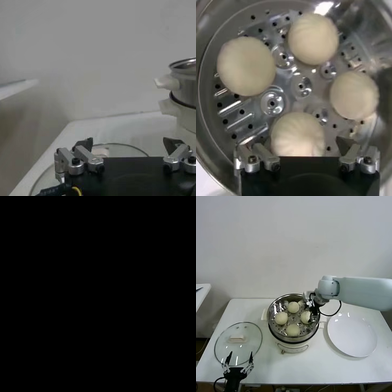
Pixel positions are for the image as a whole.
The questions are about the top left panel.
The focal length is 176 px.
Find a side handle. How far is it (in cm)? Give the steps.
Pixel: (166, 82)
Endpoints: (155, 83), (178, 81)
Size in the image = sqrt((178 - 155)^2 + (83 - 81)^2) = 23 px
Actual size: about 4.6 cm
Depth = focal length * actual size / size in the image = 176 * 4.6 / 23 = 35.2 cm
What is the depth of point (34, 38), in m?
0.689
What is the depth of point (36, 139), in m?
0.824
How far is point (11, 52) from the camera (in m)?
0.712
